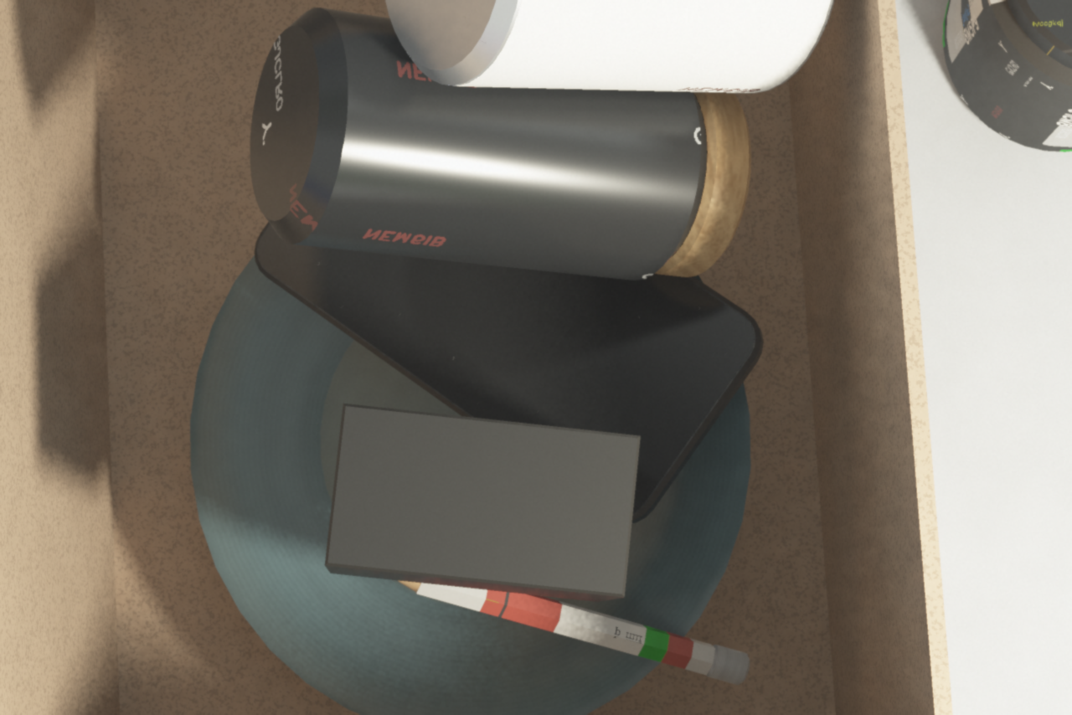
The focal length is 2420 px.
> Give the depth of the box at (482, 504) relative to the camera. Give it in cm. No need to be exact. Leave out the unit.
66
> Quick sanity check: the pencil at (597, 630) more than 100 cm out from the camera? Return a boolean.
False
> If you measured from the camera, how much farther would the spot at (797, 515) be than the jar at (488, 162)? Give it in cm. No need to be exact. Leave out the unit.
18
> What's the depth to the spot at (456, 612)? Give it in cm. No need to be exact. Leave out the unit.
80
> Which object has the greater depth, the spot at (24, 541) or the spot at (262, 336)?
spot at (262, 336)
